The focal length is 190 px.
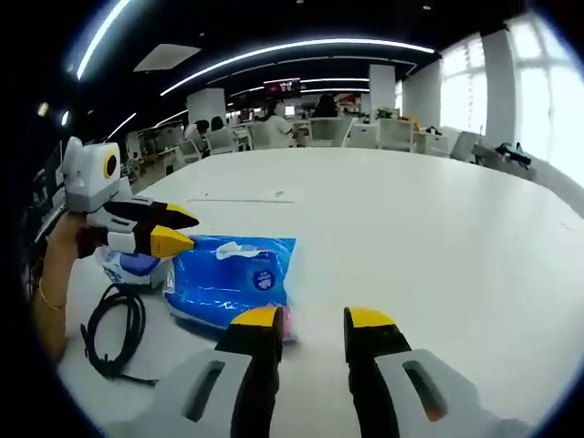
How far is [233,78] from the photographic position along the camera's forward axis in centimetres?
424.1

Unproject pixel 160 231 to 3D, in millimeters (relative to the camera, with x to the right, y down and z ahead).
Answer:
(-148, 8, 154)

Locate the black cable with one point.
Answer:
(117, 333)

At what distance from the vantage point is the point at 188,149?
2.812 metres

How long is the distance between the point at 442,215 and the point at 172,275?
1.366 feet

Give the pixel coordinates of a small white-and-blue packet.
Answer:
(127,265)

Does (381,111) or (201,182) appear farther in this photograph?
(381,111)

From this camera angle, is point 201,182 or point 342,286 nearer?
point 342,286

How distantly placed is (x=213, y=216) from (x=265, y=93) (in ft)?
11.188

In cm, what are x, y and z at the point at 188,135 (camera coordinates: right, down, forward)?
(-209.1, -154.8, 268.3)

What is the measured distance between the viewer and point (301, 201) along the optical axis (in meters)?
0.368

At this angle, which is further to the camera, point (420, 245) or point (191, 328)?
point (420, 245)

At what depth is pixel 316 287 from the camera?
0.629 feet

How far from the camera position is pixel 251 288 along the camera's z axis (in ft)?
0.467

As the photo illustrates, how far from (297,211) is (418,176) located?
0.389 metres

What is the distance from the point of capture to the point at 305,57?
3841 millimetres

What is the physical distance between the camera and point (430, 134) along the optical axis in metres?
2.320

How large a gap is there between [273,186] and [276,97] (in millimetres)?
3230

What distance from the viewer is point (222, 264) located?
0.492 feet
